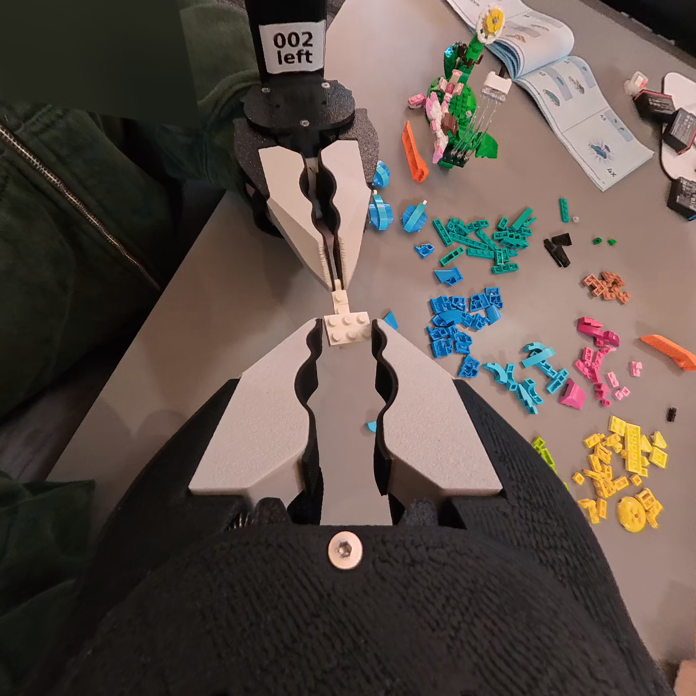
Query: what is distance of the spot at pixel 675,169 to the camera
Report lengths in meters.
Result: ~0.419 m
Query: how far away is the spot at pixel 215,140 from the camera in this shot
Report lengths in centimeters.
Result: ~23.4 cm
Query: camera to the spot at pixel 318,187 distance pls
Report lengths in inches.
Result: ~7.8 in
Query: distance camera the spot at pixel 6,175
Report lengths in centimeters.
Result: ~18.9 cm
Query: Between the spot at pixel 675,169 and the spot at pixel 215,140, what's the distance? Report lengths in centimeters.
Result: ~61.2 cm
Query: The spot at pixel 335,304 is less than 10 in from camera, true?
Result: yes
